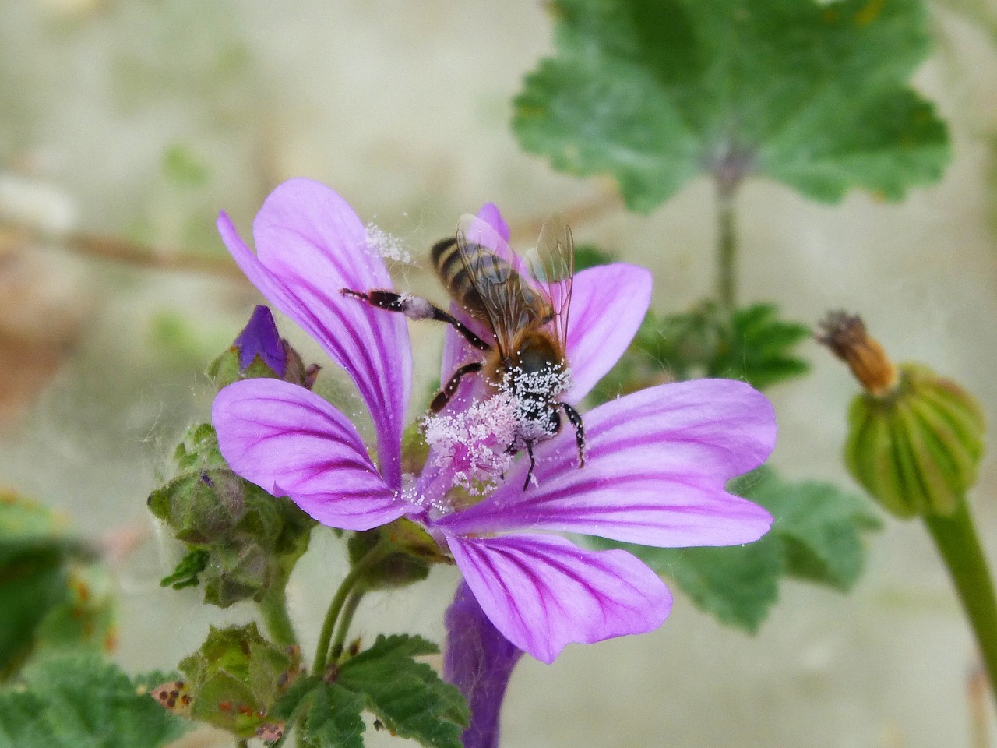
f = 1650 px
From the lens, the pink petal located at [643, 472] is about 8.2 centimeters away.
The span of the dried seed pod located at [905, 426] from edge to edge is 0.9 centimeters.
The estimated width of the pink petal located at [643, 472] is 0.8 centimeters.
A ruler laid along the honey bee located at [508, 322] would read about 1.4 centimeters.
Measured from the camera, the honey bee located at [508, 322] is 8.4 centimeters away.
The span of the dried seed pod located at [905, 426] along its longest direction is 1.4 centimeters.
